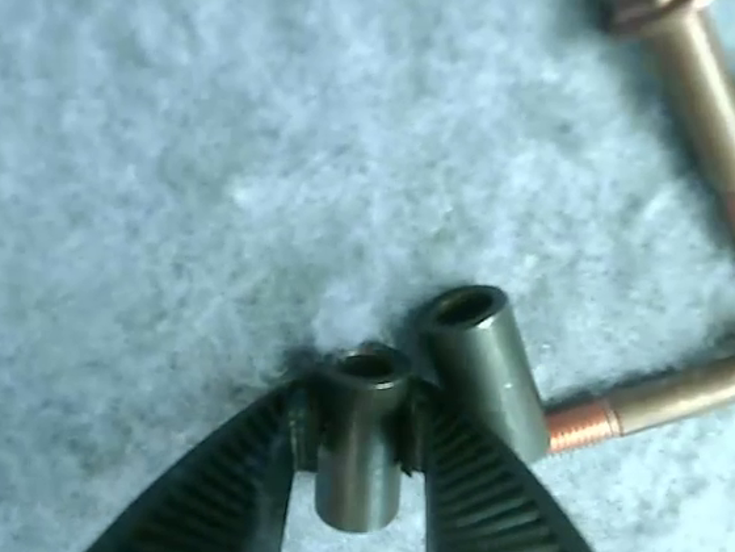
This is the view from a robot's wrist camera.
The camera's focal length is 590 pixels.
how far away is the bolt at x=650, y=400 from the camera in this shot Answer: 12.6 centimeters
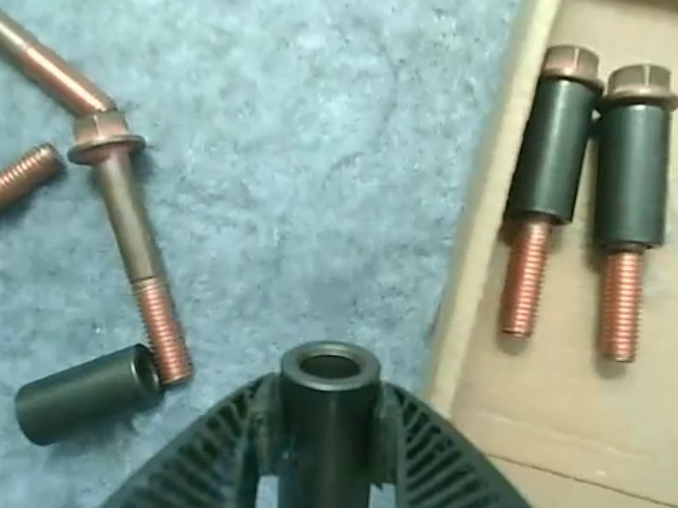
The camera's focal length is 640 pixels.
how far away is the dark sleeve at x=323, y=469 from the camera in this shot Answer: 10.9 centimeters
